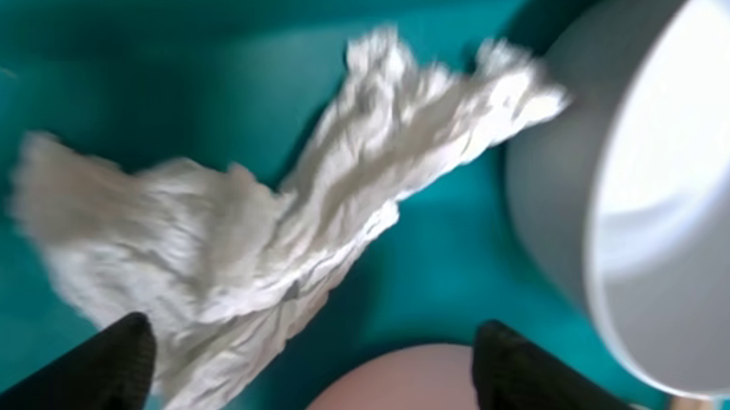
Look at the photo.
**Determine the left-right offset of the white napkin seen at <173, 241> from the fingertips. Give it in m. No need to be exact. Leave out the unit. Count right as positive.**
-0.04

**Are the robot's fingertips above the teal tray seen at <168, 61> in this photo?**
no

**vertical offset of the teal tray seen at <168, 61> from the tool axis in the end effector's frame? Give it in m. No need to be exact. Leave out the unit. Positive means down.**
-0.05

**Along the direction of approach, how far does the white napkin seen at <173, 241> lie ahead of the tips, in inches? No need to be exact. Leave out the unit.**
1

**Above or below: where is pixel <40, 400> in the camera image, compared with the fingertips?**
below

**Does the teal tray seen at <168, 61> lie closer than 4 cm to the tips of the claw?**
no

